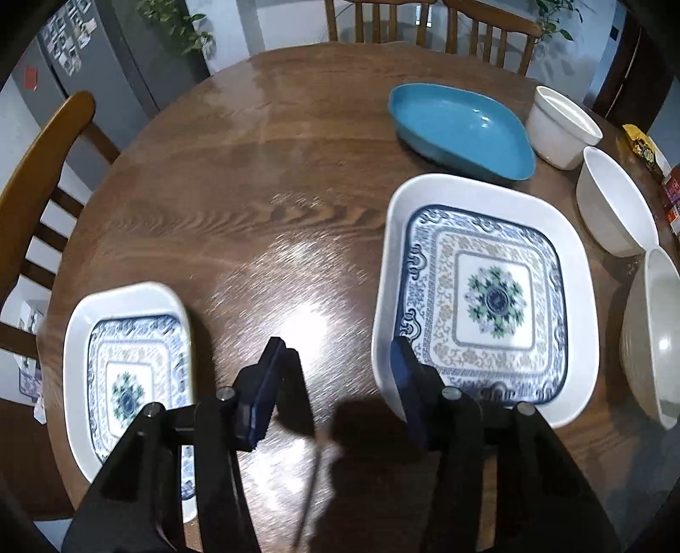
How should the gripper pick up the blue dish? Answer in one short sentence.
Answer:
Grip it gently by the rim and keep it level while lifting.
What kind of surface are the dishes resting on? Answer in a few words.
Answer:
A round wooden table
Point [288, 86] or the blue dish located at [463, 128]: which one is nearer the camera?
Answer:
blue dish located at [463, 128]
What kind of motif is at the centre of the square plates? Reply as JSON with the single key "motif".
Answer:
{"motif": "floral"}
